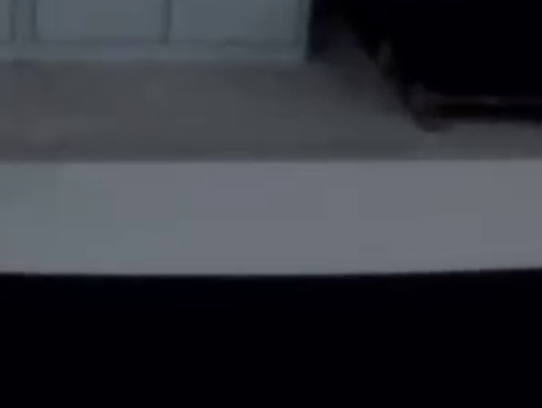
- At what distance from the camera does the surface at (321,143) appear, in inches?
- It's roughly 125.5 in from the lens.
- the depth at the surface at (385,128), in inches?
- Close to 131.3 in.
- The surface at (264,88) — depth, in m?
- Looks like 3.552 m.
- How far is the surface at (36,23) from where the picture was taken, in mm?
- 3546 mm or so.
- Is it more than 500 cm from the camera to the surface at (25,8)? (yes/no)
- No
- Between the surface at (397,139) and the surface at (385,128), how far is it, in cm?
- Around 9.1 cm, point to point.
